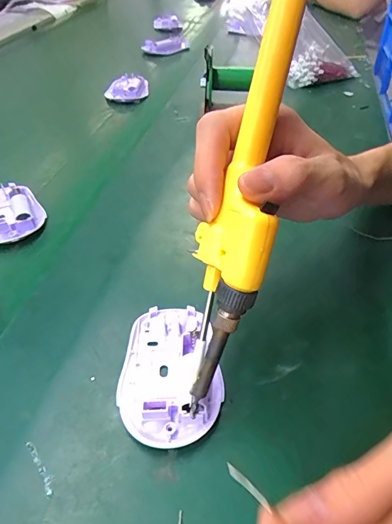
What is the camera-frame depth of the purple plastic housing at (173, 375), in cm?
24.7
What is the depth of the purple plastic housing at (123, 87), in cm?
60.0
